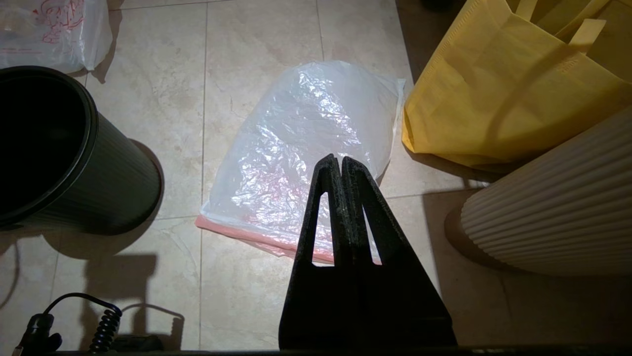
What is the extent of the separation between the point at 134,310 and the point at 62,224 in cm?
23.7

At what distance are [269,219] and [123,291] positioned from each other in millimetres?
339

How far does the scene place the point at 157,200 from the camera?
0.708 meters

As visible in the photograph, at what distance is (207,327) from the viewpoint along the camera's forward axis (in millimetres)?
625

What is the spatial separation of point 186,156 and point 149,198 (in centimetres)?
12.7

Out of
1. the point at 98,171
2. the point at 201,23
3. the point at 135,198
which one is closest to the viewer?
the point at 98,171

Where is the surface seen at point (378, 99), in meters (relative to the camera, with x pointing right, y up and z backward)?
(0.139, 0.177, -0.725)

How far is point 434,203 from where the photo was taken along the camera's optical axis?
72.7cm

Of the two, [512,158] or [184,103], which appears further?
[184,103]

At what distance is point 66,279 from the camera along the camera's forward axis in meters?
0.656

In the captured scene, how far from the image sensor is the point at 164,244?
0.681m

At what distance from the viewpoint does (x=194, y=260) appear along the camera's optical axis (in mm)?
669

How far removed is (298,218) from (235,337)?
26.1cm

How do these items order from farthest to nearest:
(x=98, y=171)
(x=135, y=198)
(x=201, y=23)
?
1. (x=201, y=23)
2. (x=135, y=198)
3. (x=98, y=171)

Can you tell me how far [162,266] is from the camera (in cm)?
66.7

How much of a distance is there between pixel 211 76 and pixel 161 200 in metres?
0.334

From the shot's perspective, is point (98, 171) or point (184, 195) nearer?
point (98, 171)

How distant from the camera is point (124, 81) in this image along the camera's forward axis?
0.813 meters

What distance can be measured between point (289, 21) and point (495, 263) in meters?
0.766

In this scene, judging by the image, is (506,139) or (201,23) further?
(201,23)

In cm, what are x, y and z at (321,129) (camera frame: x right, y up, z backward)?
(0.8, 9.7, -65.1)

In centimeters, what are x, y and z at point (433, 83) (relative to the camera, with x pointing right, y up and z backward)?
(22.1, 18.0, -60.7)

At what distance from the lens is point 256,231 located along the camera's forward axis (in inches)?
25.14
